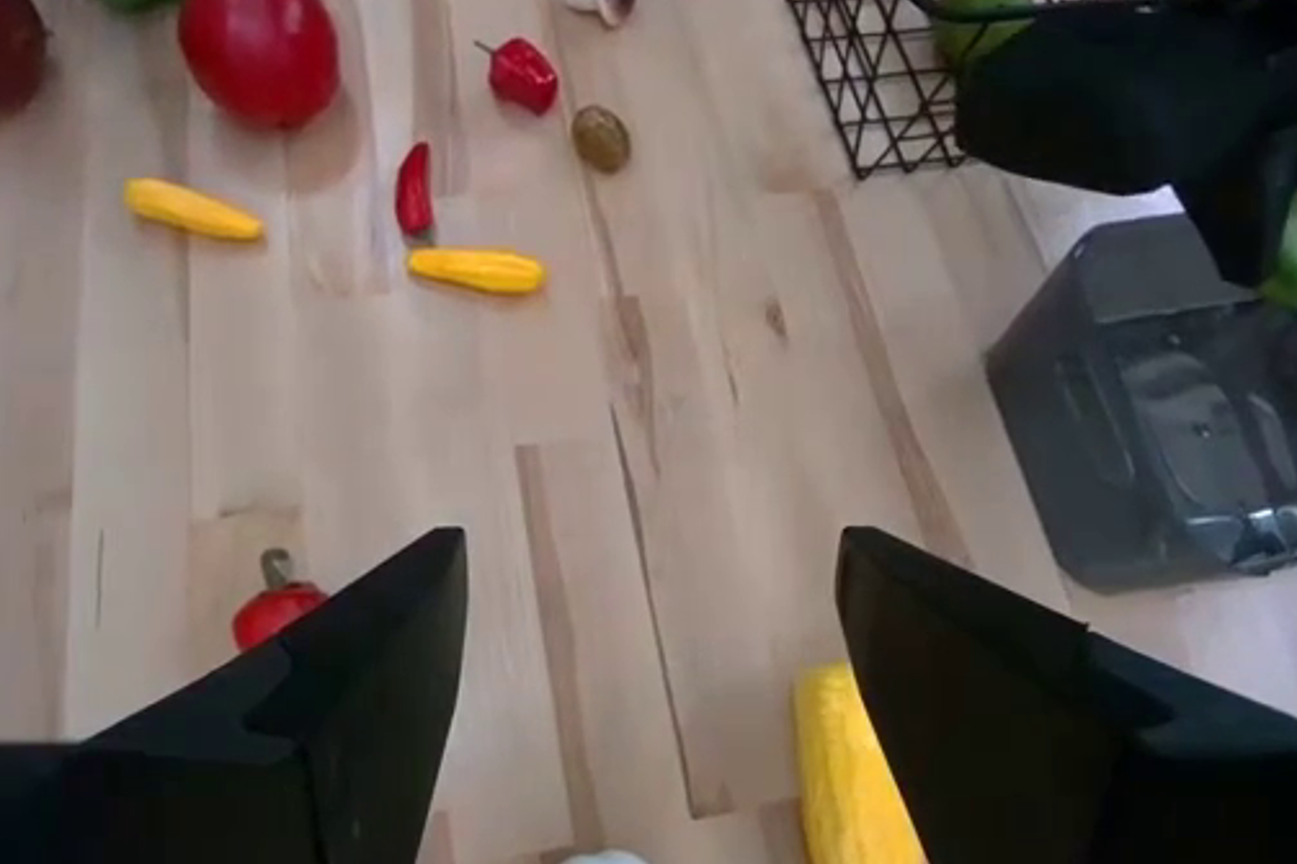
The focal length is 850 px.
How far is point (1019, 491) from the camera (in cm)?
36.7
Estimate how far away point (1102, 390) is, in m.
0.307
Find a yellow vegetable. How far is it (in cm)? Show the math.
Position in the image: (166, 202)
Endpoints: (128, 191), (261, 232)
Size in pixels = √((261 - 128)² + (232 - 191)²) = 139 px
Actual size ≈ 6.0 cm
Depth = focal length × actual size / size in pixels = 850 × 6.0 / 139 = 36.7 cm
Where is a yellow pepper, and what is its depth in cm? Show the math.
Position in the image: (486, 269)
Endpoints: (408, 267), (541, 274)
Size in pixels = √((541 - 408)² + (274 - 267)²) = 133 px
Actual size ≈ 6.0 cm
Depth = focal length × actual size / size in pixels = 850 × 6.0 / 133 = 38.3 cm
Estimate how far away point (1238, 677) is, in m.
0.345
